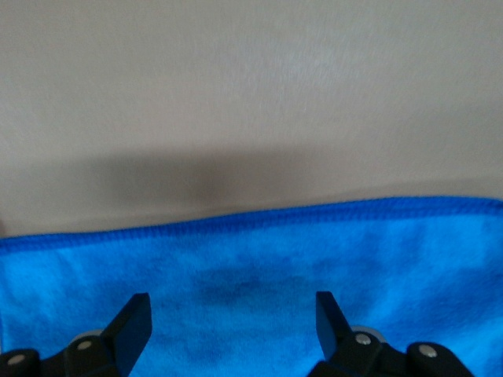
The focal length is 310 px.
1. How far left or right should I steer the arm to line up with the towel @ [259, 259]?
Estimate: 0.014 metres to the right.
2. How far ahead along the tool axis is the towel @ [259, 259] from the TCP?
Roughly 0.008 metres.
